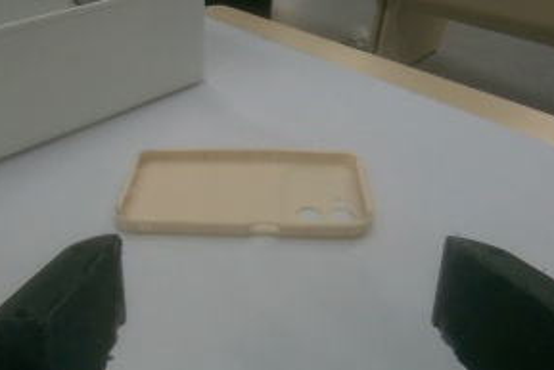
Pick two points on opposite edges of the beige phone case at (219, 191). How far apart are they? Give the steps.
Physical span ≈ 17.1 cm
Edges: (126, 189), (369, 196)
Apparent span = √((369 - 126)² + (196 - 189)²) = 243 px
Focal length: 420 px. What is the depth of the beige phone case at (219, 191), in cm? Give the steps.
Depth = focal length × physical span / apparent span = 420 × 17.1 / 243 = 29.6 cm
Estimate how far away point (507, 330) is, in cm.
7.5
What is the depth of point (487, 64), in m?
1.979
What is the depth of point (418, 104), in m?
0.383
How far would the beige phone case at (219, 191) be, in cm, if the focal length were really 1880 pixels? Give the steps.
Depth = focal length × physical span / apparent span = 1880 × 17.1 / 243 = 132.3 cm
